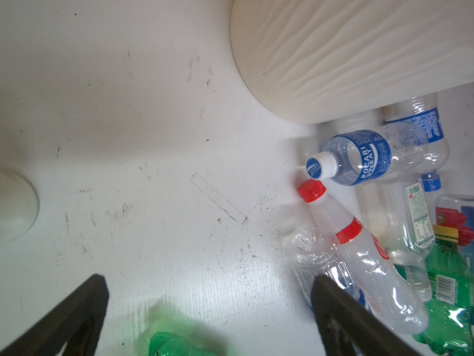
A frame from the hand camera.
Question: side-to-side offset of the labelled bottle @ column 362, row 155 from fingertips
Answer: 0.176 metres to the right

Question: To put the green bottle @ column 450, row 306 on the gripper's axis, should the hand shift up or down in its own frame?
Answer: down

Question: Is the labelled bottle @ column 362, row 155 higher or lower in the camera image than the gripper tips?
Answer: higher

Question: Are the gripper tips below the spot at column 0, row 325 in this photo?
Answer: no

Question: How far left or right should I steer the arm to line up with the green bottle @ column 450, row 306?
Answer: 0.319 metres to the right

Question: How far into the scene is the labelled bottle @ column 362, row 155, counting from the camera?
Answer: 0.242 metres

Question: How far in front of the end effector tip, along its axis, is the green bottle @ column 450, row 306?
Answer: 0.107 metres

